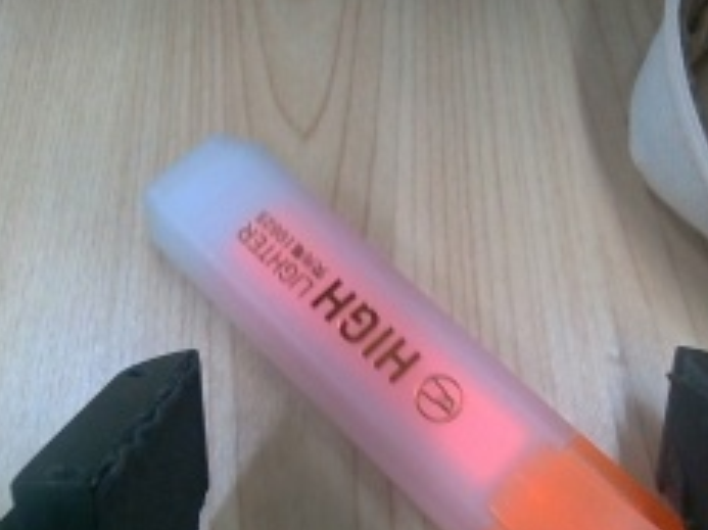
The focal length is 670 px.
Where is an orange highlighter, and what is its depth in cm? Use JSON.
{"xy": [565, 528], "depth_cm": 8.9}
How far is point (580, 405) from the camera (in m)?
0.108
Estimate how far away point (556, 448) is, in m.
0.093
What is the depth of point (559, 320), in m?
0.114
